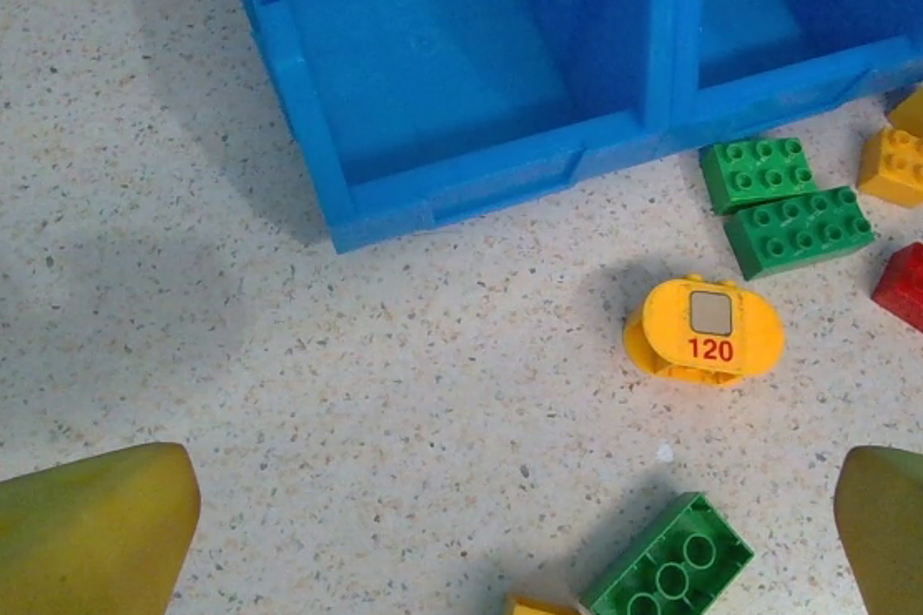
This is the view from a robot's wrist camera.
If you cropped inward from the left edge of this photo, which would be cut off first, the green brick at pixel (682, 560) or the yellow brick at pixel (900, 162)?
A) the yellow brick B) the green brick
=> B
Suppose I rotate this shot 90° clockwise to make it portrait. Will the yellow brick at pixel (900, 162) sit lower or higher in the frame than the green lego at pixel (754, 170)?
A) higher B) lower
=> B
